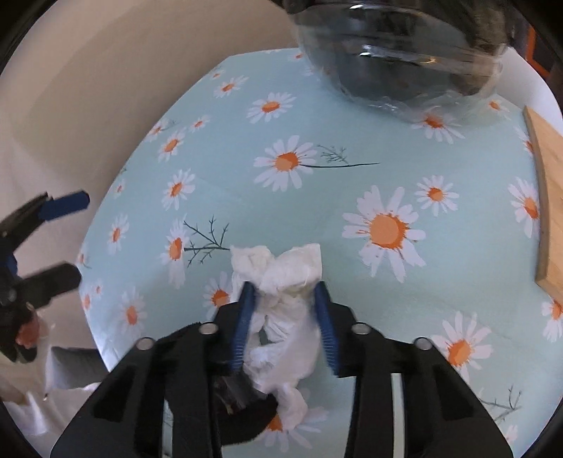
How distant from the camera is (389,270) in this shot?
0.127 meters

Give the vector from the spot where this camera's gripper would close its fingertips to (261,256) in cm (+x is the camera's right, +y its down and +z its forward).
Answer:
(-1.3, -2.3, 0.1)

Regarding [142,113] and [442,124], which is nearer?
[442,124]

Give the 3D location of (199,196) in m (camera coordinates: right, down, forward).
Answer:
(-0.083, -0.039, 0.207)

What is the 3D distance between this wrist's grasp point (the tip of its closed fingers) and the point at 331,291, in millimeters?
33

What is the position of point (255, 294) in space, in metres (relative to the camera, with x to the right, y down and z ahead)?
(-0.014, 0.032, 0.113)

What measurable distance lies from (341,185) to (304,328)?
0.107 meters

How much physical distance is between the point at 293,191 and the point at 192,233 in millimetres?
102

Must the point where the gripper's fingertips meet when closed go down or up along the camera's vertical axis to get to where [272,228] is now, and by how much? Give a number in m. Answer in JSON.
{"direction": "up", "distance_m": 0.041}

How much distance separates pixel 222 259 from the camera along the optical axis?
0.561ft

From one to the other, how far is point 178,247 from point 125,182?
0.222 meters

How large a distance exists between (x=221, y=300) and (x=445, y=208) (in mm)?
184

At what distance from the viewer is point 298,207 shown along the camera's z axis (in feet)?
0.541

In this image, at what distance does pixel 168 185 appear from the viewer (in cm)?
23.6

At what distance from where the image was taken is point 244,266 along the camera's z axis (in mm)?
127

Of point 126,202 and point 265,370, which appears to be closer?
point 265,370

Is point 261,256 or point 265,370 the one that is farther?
point 261,256

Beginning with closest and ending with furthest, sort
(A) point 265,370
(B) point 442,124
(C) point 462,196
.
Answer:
1. (A) point 265,370
2. (C) point 462,196
3. (B) point 442,124

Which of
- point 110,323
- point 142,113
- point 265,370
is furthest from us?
point 142,113

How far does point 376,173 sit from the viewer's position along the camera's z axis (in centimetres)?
15.3

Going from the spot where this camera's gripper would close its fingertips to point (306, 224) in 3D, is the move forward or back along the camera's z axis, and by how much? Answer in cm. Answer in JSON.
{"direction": "forward", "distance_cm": 2.8}

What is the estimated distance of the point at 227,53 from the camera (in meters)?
0.396

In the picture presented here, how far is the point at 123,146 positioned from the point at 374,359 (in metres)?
0.500

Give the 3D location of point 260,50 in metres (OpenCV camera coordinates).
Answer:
(-0.060, -0.536, 0.458)

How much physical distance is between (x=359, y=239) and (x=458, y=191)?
3.73 inches

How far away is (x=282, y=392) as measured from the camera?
0.327 feet

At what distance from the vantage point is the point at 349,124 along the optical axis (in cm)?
17.9
